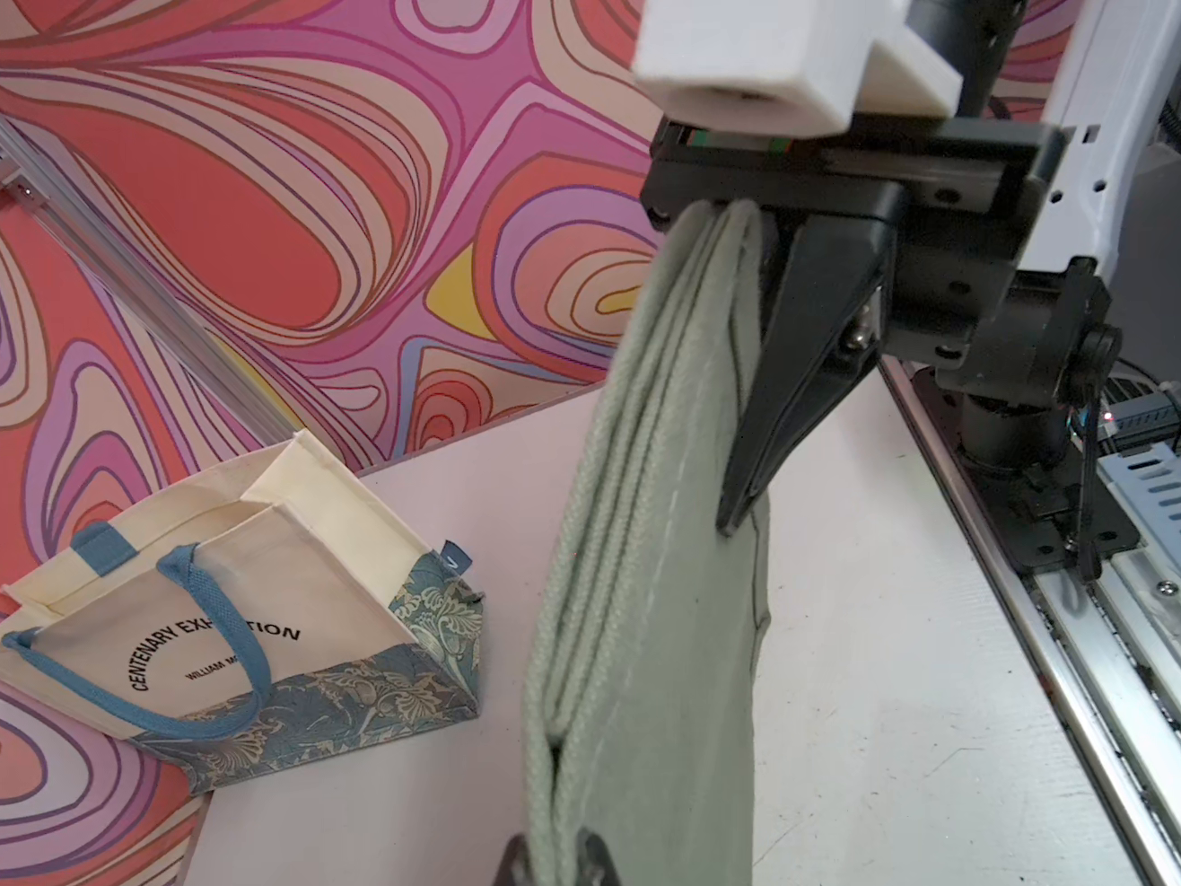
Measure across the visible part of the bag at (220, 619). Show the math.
Physical size ≈ 28.1 cm
Opposite edges: (182, 480), (262, 773)
Size in the image = √((262 - 182)² + (773 - 480)²) = 304 px
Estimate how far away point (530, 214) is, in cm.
64.0
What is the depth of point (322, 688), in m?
0.52
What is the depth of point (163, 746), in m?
0.58
